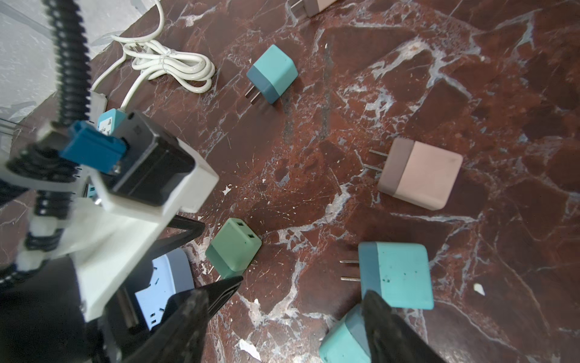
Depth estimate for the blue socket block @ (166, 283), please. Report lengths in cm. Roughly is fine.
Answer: 22 cm
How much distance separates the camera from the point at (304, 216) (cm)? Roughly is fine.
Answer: 21 cm
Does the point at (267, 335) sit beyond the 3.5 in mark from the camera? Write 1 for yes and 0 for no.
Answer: 1
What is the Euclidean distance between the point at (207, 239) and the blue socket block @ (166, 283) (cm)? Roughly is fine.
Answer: 6 cm
